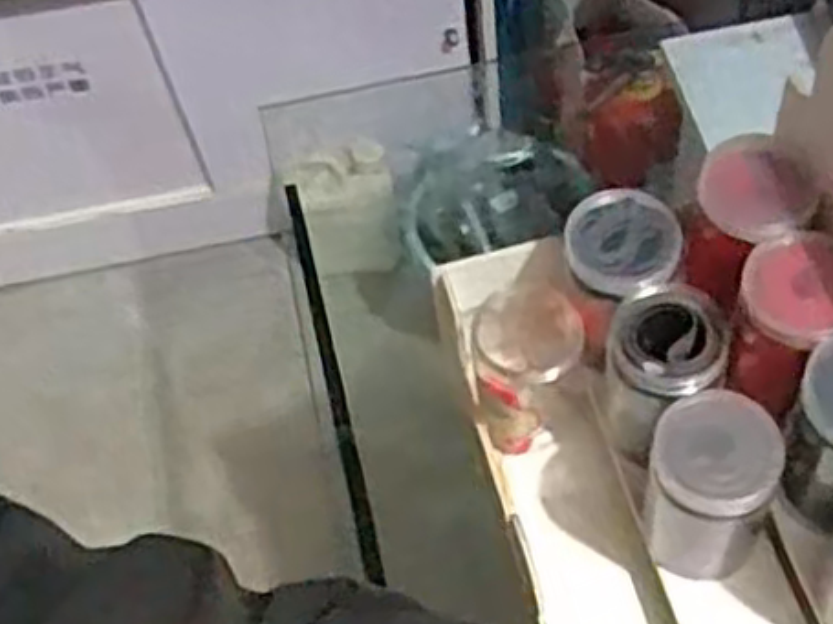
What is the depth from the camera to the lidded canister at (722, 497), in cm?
71.3
